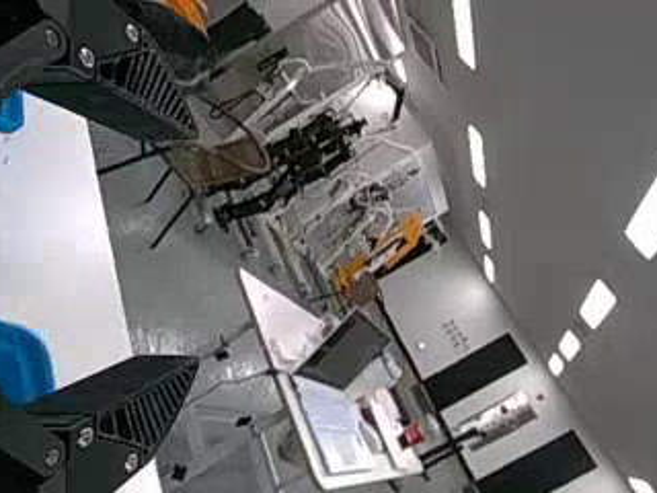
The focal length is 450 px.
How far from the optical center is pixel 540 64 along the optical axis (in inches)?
128.36

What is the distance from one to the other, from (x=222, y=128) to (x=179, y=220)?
1756 mm

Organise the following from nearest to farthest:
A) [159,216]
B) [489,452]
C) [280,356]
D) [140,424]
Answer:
1. [140,424]
2. [280,356]
3. [159,216]
4. [489,452]

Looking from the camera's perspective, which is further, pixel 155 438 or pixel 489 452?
pixel 489 452

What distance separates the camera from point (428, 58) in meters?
5.495

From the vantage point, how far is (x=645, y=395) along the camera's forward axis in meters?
4.810

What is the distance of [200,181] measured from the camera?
213.2cm

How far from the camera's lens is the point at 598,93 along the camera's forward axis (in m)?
2.795

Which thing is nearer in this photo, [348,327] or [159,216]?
[348,327]

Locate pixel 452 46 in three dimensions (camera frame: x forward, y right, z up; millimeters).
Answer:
(4611, 1314, 2116)

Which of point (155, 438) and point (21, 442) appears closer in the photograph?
point (21, 442)

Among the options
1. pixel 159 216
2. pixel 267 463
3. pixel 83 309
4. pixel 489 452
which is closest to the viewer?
pixel 83 309

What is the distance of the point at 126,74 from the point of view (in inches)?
5.70

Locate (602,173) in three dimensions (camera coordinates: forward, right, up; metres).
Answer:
(3.256, 2.086, 0.555)

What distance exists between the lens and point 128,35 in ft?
0.471

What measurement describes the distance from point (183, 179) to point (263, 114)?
75.09 inches

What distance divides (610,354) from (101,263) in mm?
5964

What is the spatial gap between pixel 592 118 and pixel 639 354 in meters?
2.792

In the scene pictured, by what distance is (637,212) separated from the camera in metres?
2.964

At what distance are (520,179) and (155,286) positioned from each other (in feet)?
13.166

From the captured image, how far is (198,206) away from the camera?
327.5 cm

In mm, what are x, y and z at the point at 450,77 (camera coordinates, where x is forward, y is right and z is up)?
(5079, 1421, 1968)

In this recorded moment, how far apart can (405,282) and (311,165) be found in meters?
5.753
